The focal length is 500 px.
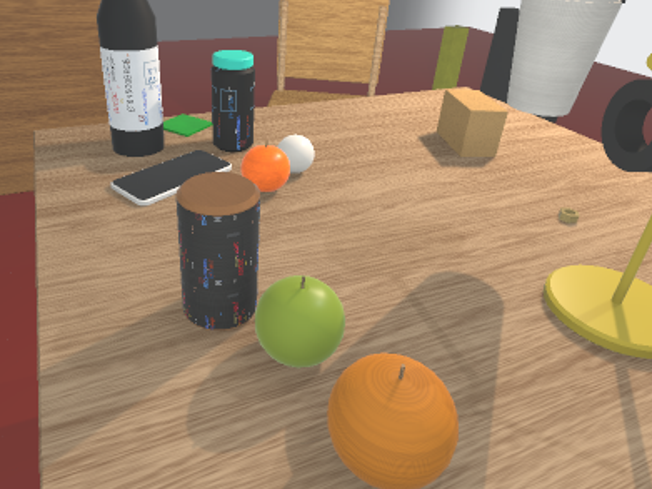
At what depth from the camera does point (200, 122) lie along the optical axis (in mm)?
806

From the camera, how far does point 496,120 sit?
76.0 cm

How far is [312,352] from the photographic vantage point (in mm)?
376

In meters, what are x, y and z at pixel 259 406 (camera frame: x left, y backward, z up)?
(0.051, -0.374, -0.116)

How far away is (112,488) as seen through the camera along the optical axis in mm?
312

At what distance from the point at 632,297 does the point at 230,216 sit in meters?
0.385

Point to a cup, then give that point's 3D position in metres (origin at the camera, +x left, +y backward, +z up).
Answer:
[557, 47], at (-0.212, -0.479, 0.183)

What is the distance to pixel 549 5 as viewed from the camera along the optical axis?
0.463 metres

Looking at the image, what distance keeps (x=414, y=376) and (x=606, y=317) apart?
250mm

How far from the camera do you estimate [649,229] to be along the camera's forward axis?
0.454 meters

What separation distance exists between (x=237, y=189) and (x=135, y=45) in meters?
0.351

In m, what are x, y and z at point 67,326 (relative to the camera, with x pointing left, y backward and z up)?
(0.220, -0.413, -0.070)

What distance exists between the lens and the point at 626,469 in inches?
14.68

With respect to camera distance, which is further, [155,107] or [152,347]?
[155,107]

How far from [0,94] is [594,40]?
6.816 ft

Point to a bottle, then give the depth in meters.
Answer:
(129, 52), 0.606 meters

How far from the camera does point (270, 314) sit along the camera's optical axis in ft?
1.233

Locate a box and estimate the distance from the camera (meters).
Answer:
(471, 122), 0.755 meters
